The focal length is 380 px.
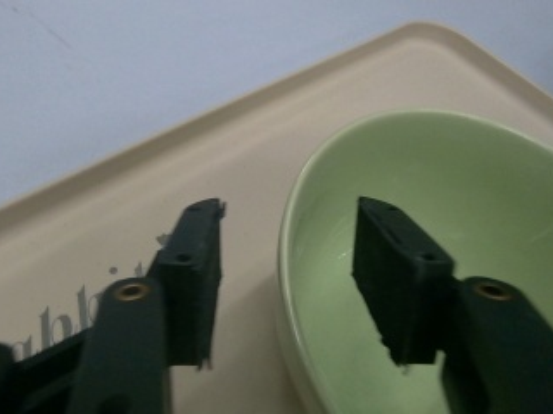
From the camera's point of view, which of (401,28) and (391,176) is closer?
(391,176)

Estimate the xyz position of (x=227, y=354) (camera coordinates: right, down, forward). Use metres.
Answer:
(-0.018, 0.052, 0.131)

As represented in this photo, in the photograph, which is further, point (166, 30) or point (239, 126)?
point (166, 30)

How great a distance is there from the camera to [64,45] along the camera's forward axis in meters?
0.19

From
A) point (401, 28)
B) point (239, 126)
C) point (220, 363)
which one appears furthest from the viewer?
point (401, 28)

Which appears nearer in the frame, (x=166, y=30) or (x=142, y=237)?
(x=142, y=237)

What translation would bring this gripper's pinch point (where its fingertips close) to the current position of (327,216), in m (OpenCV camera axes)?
(0.017, -0.003, 0.029)

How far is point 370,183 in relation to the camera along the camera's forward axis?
0.14 m

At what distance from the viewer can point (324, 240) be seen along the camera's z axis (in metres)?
0.15

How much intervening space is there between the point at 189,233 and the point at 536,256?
5.04 inches

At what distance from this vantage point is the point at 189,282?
2.79 inches

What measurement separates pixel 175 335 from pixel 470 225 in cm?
12.6

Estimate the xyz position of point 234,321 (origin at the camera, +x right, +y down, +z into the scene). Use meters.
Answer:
(-0.016, 0.043, 0.138)

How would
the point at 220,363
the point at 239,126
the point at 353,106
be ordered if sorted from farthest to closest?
1. the point at 353,106
2. the point at 239,126
3. the point at 220,363

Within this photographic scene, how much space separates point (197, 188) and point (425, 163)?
3.65 inches

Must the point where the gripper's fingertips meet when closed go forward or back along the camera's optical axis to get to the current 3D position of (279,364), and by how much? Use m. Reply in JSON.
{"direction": "forward", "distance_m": 0.021}

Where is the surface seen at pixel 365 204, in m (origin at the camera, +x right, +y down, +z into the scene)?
(0.022, -0.001, 0.096)

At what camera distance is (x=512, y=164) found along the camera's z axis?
0.446 ft

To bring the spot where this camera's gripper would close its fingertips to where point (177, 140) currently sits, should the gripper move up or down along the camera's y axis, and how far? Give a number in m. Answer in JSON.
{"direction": "up", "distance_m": 0.037}

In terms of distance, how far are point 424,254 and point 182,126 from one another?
125mm

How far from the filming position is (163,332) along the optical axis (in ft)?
0.19

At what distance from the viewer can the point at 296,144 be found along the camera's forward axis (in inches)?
7.57

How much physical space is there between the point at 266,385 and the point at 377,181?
84 millimetres

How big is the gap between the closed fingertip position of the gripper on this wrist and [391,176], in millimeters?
54

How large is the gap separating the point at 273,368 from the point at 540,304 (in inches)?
3.87

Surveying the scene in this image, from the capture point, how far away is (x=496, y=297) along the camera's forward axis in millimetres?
69

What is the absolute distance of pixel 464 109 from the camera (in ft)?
0.79
